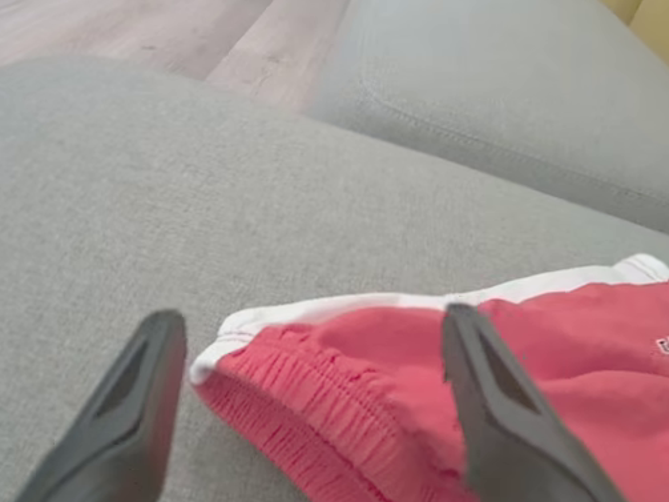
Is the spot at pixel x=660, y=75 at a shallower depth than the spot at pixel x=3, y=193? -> No.
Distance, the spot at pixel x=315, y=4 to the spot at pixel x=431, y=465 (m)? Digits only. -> 2.076
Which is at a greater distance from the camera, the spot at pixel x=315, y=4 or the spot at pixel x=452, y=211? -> spot at pixel x=315, y=4
